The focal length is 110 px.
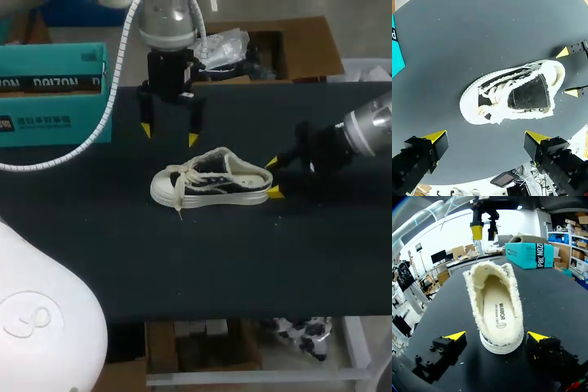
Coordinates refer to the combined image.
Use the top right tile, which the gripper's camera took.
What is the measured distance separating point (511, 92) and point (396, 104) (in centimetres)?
33.3

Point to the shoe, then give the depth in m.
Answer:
(514, 97), 0.183 m

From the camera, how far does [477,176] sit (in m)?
0.335

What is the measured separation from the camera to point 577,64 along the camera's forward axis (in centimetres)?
26.6

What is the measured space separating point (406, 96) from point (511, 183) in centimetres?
128.9

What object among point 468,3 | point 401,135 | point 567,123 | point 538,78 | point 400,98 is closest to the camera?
point 538,78

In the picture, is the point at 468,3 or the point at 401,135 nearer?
the point at 468,3

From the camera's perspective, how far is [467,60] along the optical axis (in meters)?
0.240

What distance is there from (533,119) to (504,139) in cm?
10.1

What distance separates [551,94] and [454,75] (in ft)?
0.683

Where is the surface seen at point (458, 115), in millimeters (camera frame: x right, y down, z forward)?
(-80, 45, 269)

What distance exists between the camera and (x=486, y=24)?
22.1 cm

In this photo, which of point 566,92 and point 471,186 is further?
point 471,186

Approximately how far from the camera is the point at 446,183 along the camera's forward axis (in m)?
0.342

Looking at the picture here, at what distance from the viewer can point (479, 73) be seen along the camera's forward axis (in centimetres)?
24.9

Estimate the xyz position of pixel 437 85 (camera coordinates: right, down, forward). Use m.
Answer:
(-0.128, -0.030, 0.247)

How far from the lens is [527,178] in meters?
0.860

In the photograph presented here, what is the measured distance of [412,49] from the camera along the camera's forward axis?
21.7 centimetres
